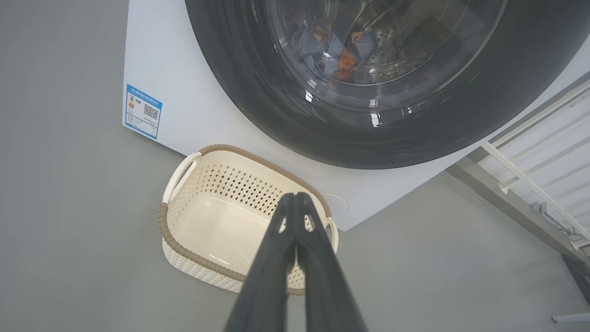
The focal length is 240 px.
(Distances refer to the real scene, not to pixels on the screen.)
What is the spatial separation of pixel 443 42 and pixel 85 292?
24.11 inches

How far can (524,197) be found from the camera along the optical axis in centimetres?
132.4

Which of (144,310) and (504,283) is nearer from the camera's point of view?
(144,310)

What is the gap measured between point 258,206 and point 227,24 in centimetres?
37.1

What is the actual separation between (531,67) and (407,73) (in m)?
0.153

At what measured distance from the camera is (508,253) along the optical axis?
1.091m

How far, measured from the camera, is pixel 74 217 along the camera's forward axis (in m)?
0.383

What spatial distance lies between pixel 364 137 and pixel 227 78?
22.9 cm

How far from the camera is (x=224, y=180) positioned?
1.683ft

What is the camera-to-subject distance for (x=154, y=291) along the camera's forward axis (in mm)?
387

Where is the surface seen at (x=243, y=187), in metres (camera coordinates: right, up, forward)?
(-0.109, -0.045, 0.527)

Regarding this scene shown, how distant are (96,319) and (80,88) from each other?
45.2 centimetres

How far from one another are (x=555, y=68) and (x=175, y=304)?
61.2cm

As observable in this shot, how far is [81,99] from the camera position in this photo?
1.623 feet

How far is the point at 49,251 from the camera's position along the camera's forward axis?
0.344m

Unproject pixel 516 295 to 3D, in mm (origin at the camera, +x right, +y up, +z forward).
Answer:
(890, -523, 941)

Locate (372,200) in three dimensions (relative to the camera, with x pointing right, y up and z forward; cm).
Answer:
(17.3, -7.7, 54.3)

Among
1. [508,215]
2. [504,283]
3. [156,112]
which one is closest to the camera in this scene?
[156,112]

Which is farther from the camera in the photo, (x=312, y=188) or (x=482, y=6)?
(x=312, y=188)

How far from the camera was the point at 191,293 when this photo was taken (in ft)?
1.346

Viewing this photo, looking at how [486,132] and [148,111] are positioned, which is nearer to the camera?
[486,132]

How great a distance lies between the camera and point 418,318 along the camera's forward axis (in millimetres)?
630

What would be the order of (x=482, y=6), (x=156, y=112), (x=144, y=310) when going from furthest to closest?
(x=156, y=112) > (x=144, y=310) > (x=482, y=6)
